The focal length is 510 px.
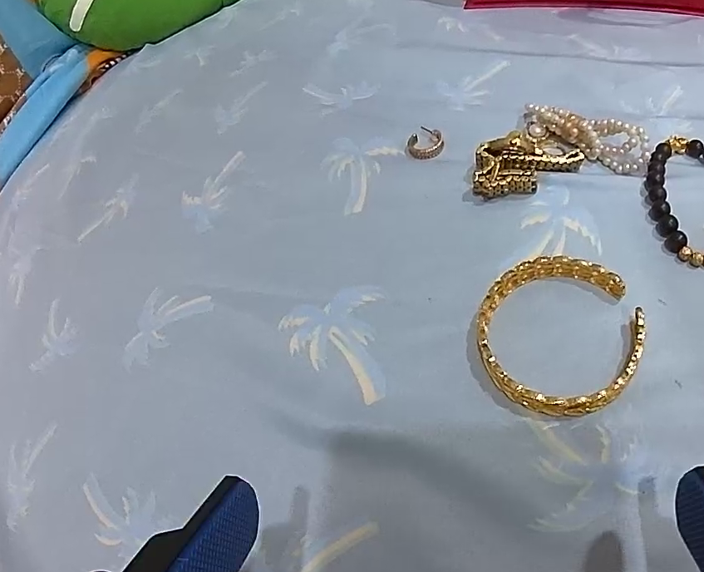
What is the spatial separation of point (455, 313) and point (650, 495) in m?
0.091

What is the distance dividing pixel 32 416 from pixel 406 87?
272 millimetres

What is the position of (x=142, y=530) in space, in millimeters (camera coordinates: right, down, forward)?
(-83, 87, 165)

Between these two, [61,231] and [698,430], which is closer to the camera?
[698,430]

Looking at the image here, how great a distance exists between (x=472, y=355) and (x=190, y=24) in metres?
0.544

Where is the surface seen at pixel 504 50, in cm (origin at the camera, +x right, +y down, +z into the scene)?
(8.8, -14.8, 28.5)

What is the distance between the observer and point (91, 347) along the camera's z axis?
9.21 inches

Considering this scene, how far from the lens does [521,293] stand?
17.5 cm

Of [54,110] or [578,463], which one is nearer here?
[578,463]

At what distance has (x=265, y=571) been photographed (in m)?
0.144

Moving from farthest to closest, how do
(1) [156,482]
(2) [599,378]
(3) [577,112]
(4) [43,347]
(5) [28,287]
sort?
1. (5) [28,287]
2. (4) [43,347]
3. (3) [577,112]
4. (1) [156,482]
5. (2) [599,378]

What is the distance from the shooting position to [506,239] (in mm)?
192

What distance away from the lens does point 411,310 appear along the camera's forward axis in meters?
0.186

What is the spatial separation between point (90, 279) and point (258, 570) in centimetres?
19.6

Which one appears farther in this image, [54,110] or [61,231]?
[54,110]

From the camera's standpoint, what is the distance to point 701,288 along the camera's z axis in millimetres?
152

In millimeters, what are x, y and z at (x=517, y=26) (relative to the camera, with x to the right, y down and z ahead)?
(103, -180, 304)

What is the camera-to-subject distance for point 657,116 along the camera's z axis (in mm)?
212

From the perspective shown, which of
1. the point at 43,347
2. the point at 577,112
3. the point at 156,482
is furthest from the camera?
the point at 43,347

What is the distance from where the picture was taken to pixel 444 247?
200mm

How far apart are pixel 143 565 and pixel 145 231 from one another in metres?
0.228

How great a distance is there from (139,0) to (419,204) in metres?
0.489

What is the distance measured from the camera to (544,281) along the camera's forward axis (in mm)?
176
